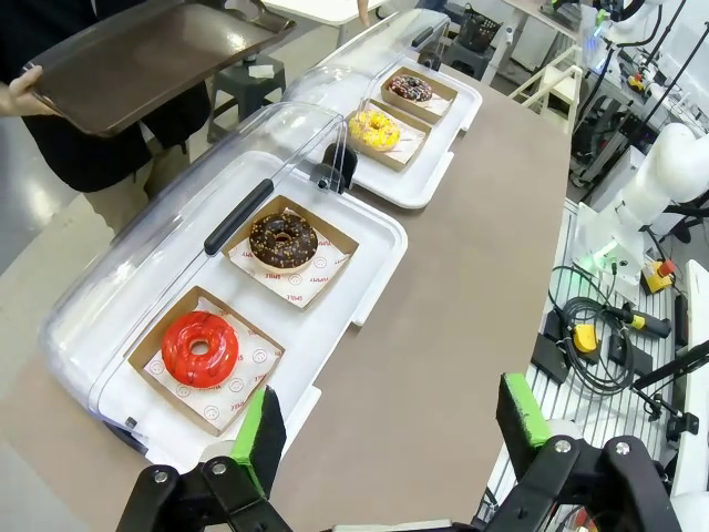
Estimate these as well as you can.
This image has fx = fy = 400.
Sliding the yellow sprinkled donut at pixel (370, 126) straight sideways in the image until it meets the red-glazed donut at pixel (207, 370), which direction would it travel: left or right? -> left
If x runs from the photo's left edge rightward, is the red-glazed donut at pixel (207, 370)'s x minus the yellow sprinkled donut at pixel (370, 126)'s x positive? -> no
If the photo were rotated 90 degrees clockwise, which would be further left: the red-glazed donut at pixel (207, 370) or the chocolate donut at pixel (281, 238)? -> the red-glazed donut
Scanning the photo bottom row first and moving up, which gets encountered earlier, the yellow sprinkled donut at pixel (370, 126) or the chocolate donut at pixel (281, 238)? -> the chocolate donut
